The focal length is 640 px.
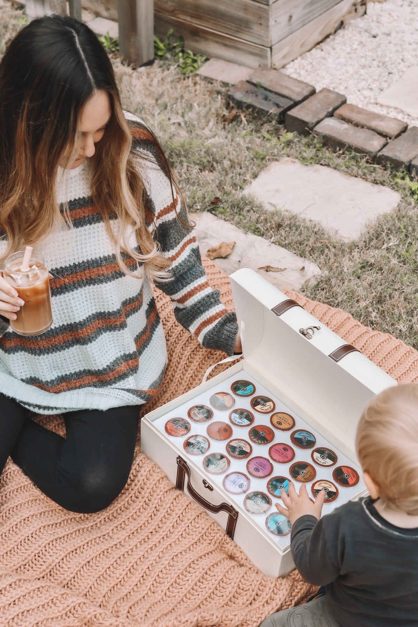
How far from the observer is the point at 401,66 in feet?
11.4

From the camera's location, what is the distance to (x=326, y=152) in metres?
2.93

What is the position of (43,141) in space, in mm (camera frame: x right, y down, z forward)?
(-326, -337, 1248)

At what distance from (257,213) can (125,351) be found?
118 centimetres

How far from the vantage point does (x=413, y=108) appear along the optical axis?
319 cm

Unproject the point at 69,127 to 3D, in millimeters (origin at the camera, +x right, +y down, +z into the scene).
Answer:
(-269, -359, 1227)

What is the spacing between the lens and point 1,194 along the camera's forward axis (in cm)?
135

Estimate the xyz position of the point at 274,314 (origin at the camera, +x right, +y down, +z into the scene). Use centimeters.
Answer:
(15, 0, 148)

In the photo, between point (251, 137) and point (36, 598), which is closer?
point (36, 598)

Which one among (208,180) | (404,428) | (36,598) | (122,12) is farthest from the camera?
(122,12)

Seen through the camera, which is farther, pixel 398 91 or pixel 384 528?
pixel 398 91

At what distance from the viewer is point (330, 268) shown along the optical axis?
2373 mm

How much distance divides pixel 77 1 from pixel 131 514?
2.43m

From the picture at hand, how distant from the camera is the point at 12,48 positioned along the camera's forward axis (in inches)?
47.3

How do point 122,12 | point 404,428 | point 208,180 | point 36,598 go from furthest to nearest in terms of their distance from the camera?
1. point 122,12
2. point 208,180
3. point 36,598
4. point 404,428

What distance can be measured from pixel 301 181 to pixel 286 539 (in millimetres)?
1800

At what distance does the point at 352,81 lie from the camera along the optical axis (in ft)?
11.1

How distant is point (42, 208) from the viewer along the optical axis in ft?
4.45

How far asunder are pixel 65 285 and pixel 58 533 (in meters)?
0.58

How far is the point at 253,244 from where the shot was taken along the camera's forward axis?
2477mm

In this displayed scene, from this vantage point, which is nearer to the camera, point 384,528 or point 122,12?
point 384,528

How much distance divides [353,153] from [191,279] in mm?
1532

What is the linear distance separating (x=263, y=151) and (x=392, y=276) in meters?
0.93
